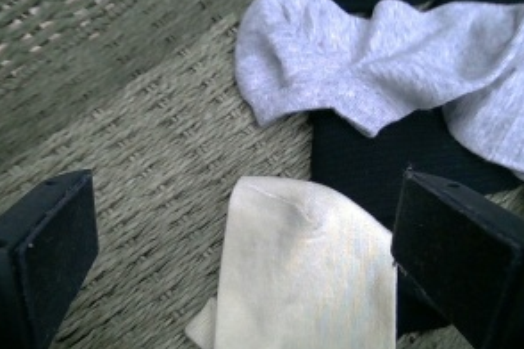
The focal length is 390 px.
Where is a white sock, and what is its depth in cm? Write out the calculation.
Location: (380, 66)
Edges: (235, 58), (506, 71)
Size in the image = √((506 − 235)² + (71 − 58)²) = 271 px
Real size ≈ 11.5 cm
Distance from the camera = focal length × real size / size in the image = 390 × 11.5 / 271 = 16.5 cm
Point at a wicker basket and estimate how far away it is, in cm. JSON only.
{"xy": [20, 81], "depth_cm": 19.8}
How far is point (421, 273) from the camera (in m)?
0.092
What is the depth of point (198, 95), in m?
0.199
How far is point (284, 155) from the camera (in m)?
0.197
